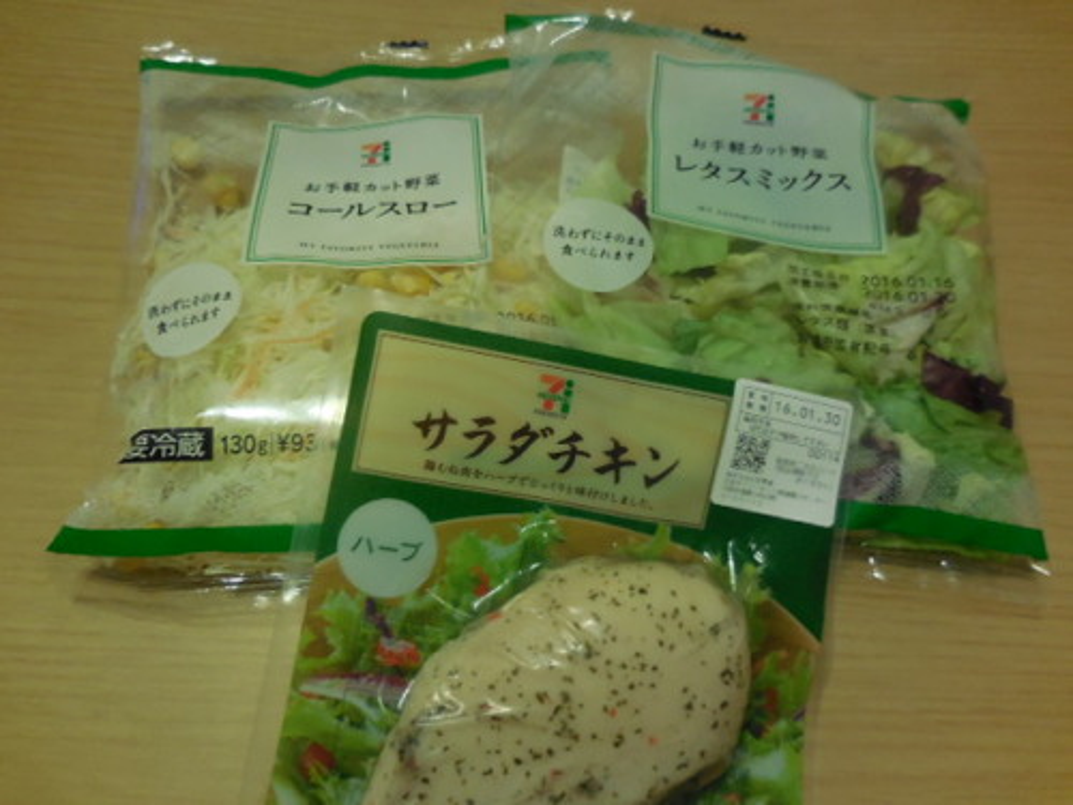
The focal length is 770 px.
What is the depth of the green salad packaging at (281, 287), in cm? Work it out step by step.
Opposite edges: (339, 68), (243, 579)
True size ≈ 17.2 cm
Size in the image = √((339 − 243)² + (579 − 68)²) = 520 px
Depth = focal length × true size / size in the image = 770 × 17.2 / 520 = 25.5 cm
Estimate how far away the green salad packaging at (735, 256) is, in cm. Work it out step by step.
Opposite edges: (489, 284), (995, 284)
True size ≈ 16.4 cm
Size in the image = 995 − 489 = 506 px
Depth = focal length × true size / size in the image = 770 × 16.4 / 506 = 25.0 cm
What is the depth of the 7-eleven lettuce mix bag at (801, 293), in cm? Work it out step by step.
Opposite edges: (490, 286), (994, 286)
True size ≈ 16.3 cm
Size in the image = 994 − 490 = 504 px
Depth = focal length × true size / size in the image = 770 × 16.3 / 504 = 24.9 cm
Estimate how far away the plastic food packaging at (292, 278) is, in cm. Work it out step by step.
Opposite edges: (337, 68), (237, 581)
True size ≈ 17.3 cm
Size in the image = √((337 − 237)² + (581 − 68)²) = 523 px
Depth = focal length × true size / size in the image = 770 × 17.3 / 523 = 25.5 cm
